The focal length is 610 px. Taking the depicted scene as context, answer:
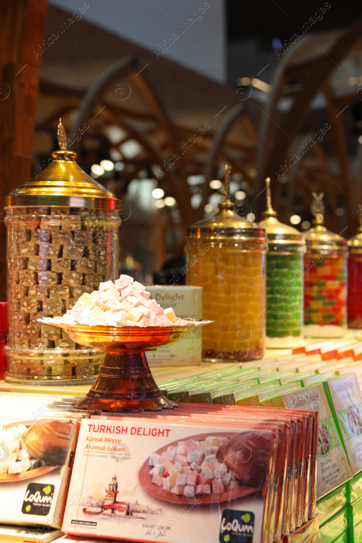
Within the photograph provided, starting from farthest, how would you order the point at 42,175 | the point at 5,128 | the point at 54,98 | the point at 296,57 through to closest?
the point at 54,98, the point at 296,57, the point at 5,128, the point at 42,175

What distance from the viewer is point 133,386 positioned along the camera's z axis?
1471 millimetres

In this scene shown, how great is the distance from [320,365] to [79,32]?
7886 mm

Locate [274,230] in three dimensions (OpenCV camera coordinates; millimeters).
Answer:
(409, -179, 2678)

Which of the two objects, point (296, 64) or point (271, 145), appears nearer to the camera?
point (296, 64)

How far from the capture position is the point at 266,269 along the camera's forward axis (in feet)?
8.70

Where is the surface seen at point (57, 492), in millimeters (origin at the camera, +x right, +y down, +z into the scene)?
(-257, 459, 1273)

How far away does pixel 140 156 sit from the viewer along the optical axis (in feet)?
51.1

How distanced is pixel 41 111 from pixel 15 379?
10549mm

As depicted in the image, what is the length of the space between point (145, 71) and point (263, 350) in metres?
8.08

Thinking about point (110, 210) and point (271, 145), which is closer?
point (110, 210)

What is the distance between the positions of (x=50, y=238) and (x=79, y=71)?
8344 millimetres

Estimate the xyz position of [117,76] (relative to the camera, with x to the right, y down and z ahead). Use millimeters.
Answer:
(-898, -2751, 8633)

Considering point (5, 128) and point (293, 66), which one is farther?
point (293, 66)

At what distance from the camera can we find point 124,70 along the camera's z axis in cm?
868

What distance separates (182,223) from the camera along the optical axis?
1284 cm

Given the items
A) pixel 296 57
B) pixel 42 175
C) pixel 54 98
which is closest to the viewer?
pixel 42 175

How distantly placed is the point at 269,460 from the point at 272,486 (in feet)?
0.17

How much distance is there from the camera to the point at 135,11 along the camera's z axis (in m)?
9.79

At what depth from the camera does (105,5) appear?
9.36m

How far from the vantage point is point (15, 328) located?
1.83m

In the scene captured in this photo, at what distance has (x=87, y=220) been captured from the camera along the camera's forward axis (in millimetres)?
1806

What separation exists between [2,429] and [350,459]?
0.98m
